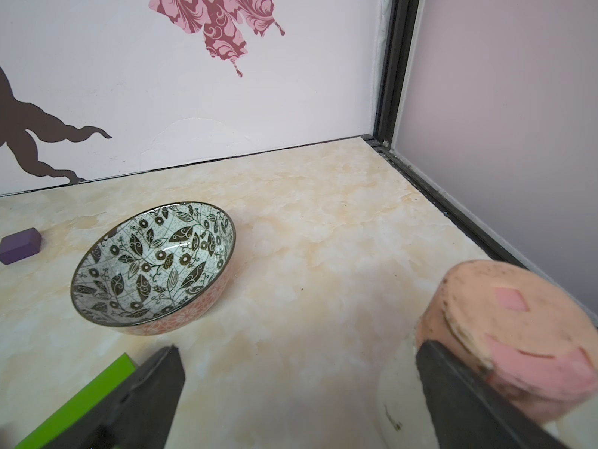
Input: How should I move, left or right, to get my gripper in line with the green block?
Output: left
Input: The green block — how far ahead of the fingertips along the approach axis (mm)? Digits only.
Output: 39
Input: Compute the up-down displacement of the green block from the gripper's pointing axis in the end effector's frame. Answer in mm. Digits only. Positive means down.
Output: 69
